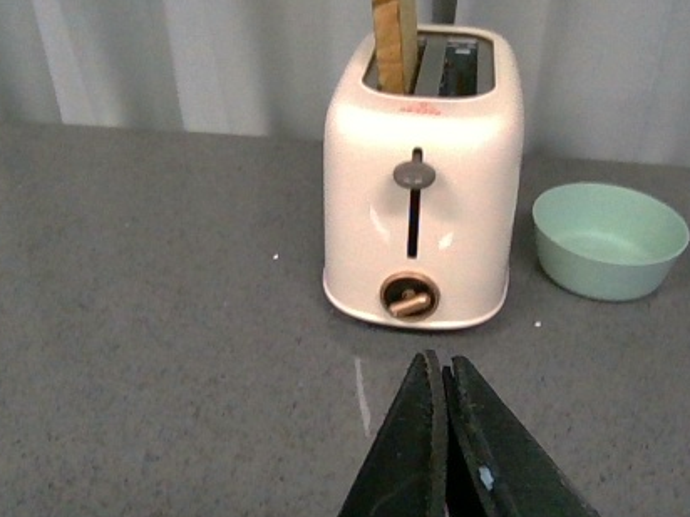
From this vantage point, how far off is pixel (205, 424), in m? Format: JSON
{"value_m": 0.40}
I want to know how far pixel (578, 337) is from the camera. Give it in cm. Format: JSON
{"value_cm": 47}
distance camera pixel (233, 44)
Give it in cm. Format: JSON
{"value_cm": 69}
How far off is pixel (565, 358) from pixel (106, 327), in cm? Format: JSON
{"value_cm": 32}
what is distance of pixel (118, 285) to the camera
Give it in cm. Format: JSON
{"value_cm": 53}
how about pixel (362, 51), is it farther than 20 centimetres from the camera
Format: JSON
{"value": true}
